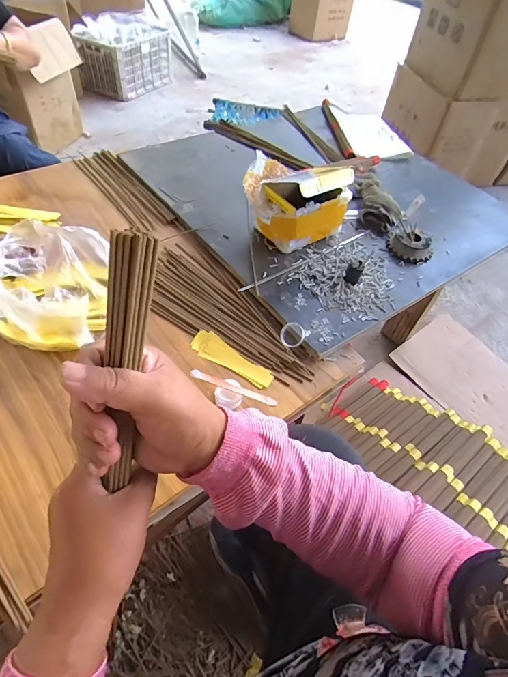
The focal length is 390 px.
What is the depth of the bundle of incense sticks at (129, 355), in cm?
23.7
